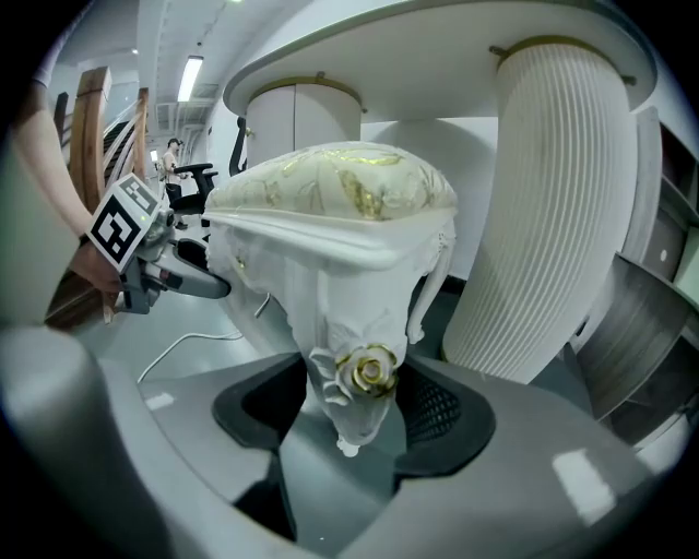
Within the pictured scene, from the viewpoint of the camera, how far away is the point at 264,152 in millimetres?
356

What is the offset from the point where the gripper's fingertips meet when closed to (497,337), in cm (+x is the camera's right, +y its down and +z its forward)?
(30.0, 7.3, 15.3)

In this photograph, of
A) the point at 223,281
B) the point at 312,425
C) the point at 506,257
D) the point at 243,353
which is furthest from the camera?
the point at 243,353

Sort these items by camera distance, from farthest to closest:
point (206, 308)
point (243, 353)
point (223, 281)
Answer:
point (206, 308) > point (243, 353) > point (223, 281)

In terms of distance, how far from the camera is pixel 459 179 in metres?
0.534

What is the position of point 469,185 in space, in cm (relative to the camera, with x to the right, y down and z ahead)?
(45.5, -35.7, 52.1)

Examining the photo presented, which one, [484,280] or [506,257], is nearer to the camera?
[506,257]

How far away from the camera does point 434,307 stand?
645 mm

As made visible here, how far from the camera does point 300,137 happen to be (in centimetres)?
34.1

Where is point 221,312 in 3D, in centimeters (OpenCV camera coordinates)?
(-51.9, 14.5, 54.4)

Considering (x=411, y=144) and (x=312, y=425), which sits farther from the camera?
(x=411, y=144)

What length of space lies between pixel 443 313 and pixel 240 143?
1.526 metres

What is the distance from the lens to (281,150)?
35.1 cm

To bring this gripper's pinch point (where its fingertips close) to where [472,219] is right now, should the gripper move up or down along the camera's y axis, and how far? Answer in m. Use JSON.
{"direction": "up", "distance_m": 0.281}

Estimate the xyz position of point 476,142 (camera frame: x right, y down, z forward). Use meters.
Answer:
(0.468, -0.506, 0.432)

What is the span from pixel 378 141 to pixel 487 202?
549 millimetres

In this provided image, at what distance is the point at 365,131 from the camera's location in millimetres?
653

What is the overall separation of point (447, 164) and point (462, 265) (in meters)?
0.439

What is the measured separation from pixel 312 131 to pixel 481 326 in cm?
61.9

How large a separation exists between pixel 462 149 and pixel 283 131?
63.2 centimetres

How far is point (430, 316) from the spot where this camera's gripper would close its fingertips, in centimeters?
58.3

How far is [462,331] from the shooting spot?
13.94 inches

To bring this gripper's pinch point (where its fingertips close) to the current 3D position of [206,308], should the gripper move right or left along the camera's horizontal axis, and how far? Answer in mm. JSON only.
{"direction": "left", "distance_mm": 610}

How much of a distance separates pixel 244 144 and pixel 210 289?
4.211ft

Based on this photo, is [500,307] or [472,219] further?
[472,219]

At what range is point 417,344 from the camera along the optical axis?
0.472 meters

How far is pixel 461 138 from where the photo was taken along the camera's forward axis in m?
0.457
